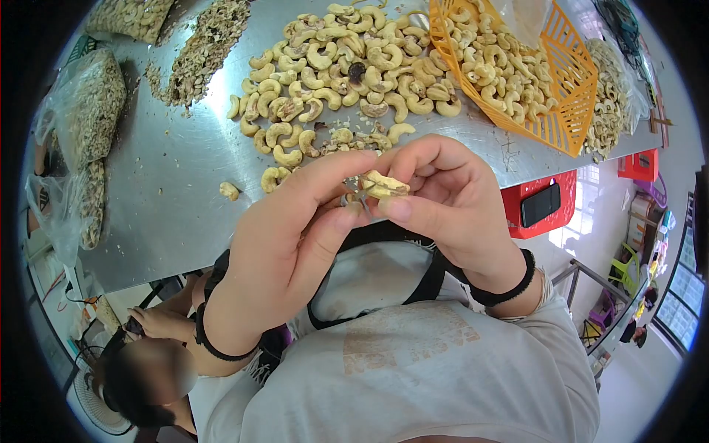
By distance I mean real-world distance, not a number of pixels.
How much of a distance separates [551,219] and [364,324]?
631 mm

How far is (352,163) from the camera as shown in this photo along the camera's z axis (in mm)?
103

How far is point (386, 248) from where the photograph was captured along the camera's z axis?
0.322 m

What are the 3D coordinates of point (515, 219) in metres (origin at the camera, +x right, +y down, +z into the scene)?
(0.387, -0.008, 0.494)

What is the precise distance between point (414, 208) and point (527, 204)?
51.2cm

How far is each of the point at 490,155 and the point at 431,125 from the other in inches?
3.00

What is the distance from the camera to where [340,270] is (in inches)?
11.89

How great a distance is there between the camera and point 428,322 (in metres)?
0.188

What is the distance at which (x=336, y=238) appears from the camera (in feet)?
0.381

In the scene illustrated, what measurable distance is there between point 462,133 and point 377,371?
0.752ft

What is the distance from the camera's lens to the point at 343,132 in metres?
0.188

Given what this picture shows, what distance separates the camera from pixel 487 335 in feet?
0.511

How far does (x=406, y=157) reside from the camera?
0.115m

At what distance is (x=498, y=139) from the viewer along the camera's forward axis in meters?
0.209

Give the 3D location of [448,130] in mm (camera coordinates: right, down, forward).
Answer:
(84, -92, 203)

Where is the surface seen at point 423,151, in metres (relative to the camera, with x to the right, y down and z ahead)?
(0.032, -0.038, 0.116)

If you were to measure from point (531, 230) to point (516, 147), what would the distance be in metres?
0.418
